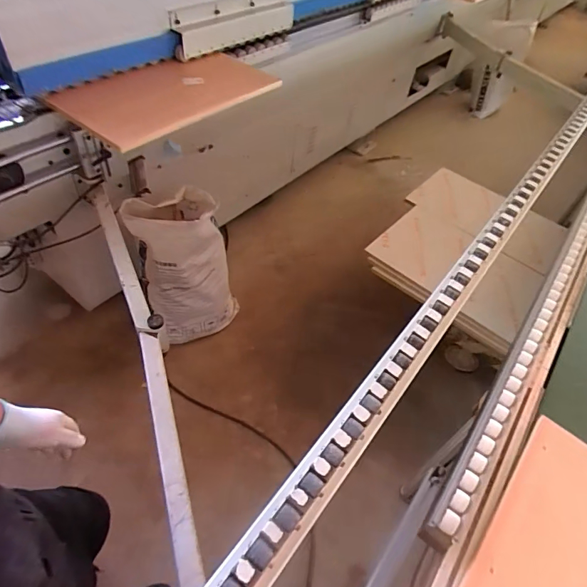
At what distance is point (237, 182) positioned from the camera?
70.86 inches

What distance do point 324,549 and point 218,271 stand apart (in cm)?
97.4

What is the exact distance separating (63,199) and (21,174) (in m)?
0.166

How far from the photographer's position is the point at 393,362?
26.72 inches

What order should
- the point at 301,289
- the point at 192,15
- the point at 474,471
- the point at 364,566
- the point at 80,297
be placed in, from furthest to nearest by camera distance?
the point at 301,289 > the point at 80,297 > the point at 364,566 > the point at 192,15 > the point at 474,471

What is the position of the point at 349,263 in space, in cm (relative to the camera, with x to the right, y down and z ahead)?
(27.4, -14.8, 204.3)

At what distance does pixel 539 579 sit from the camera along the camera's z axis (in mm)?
595

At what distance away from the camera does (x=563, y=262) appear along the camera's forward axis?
101.2 centimetres

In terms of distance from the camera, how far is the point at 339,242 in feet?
7.049

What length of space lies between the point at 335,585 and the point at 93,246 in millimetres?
1287

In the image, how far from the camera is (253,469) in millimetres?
1427

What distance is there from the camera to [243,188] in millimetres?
1852

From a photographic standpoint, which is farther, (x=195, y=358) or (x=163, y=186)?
(x=195, y=358)

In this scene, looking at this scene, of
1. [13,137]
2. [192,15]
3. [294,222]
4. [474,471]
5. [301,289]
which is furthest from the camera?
[294,222]

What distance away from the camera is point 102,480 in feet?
4.209

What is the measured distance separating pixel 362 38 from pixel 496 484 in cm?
194.9

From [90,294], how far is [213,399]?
58.6 centimetres

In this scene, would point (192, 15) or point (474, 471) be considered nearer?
point (474, 471)

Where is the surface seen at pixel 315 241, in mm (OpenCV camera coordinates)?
(114, -266, 2115)

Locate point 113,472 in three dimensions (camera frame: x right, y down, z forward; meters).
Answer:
(-0.563, 0.561, 1.304)

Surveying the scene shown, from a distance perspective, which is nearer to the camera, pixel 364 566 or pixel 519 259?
pixel 364 566

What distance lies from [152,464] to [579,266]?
4.475ft

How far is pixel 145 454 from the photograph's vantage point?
1.366 metres
